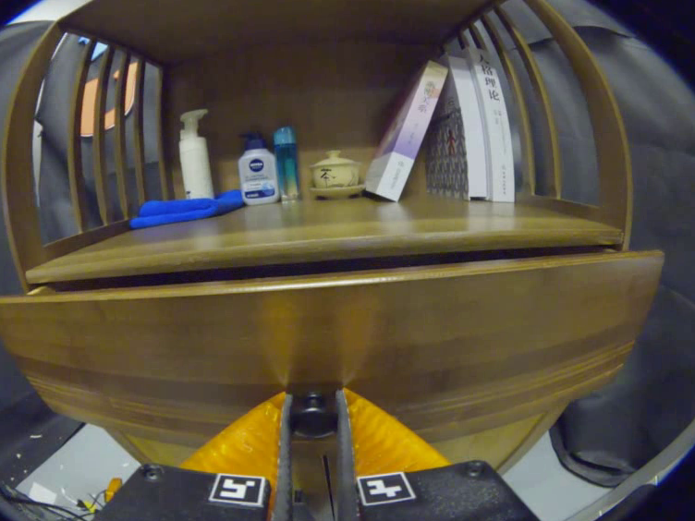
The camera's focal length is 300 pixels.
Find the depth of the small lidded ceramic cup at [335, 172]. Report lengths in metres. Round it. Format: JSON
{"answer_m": 0.42}

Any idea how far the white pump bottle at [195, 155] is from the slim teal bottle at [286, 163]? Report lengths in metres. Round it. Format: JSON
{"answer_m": 0.15}

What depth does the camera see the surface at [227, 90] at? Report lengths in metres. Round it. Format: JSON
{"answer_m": 0.42}

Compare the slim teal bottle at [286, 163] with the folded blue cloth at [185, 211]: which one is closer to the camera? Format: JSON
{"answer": "folded blue cloth"}

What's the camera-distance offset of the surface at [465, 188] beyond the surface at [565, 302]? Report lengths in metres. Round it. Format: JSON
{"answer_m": 0.22}

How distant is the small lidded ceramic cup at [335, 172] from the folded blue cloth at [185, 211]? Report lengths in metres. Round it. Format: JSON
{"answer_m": 0.22}

